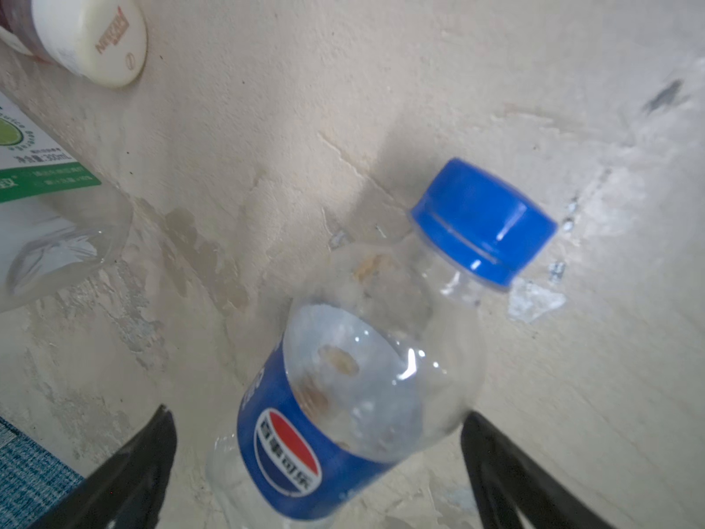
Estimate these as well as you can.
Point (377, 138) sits 10 centimeters from the camera.
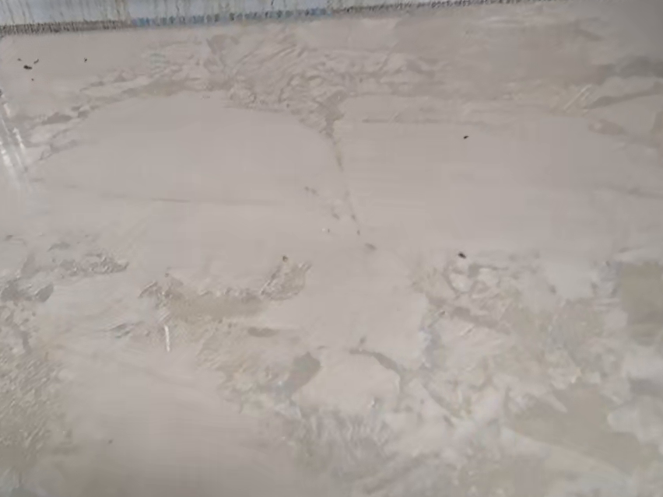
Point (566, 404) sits 21 centimeters from the camera.
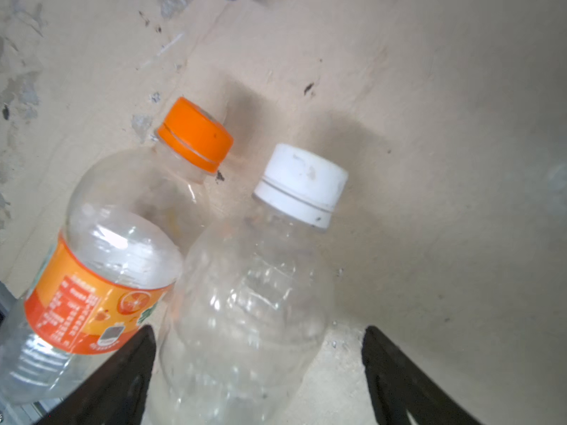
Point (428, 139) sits 12 centimeters from the camera.
